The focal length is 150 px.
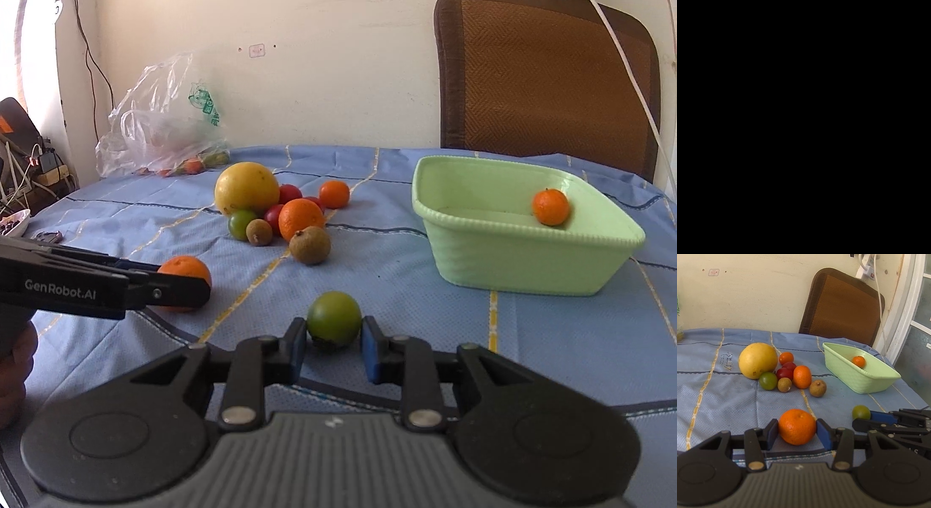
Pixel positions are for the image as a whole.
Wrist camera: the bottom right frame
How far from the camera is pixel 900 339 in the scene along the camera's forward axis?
21.95 inches

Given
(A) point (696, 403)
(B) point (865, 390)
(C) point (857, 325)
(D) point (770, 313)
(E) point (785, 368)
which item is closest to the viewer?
(A) point (696, 403)

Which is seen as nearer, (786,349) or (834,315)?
(786,349)

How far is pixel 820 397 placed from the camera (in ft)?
0.80

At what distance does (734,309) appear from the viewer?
38.6cm

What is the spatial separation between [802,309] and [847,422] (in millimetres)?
413

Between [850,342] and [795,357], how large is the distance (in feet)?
1.07

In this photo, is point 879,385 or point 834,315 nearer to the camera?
point 879,385

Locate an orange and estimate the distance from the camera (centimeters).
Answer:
[797,427], 13.2 centimeters

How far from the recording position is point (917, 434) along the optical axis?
12.2 centimetres

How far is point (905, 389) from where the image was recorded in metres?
0.41

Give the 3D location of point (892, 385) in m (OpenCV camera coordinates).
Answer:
(0.278, 0.009, 0.398)

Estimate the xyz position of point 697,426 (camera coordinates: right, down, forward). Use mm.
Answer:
(-122, 50, 128)

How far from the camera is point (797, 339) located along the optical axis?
482mm

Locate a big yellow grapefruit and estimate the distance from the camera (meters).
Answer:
(758, 360), 0.207 meters

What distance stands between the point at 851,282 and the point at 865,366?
1.044 ft

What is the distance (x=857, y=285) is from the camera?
1.453 feet

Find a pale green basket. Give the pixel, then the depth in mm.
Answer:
(870, 379), 253 mm

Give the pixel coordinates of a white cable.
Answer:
[880,306]

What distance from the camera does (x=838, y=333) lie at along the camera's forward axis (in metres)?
0.55

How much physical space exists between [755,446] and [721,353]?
282 millimetres
